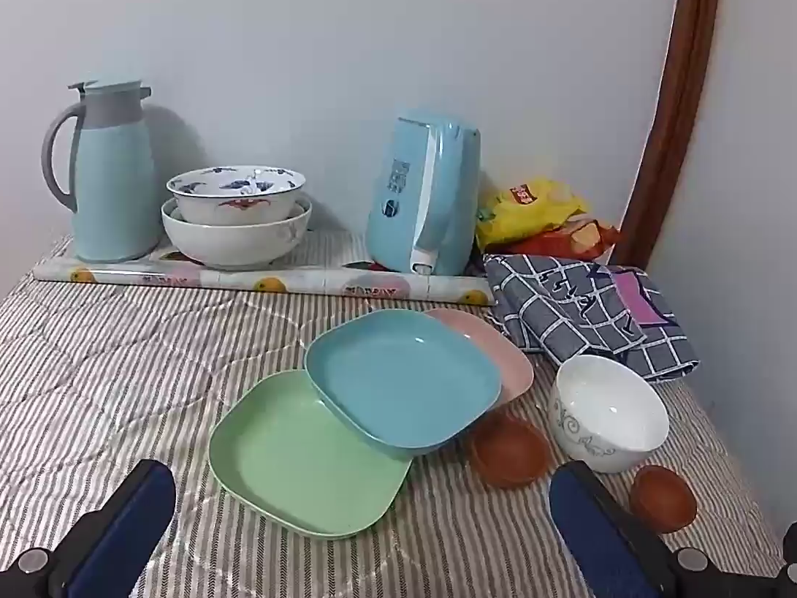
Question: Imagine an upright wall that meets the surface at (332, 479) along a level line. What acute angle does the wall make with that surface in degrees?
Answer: 84

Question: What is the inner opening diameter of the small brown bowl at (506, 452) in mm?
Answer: 61

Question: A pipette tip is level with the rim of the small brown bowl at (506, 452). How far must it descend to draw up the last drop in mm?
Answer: 19

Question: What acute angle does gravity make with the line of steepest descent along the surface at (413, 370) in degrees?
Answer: 81

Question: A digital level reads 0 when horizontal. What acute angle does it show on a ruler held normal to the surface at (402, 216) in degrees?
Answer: 9

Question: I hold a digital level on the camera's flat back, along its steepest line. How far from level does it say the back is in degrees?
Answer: 58

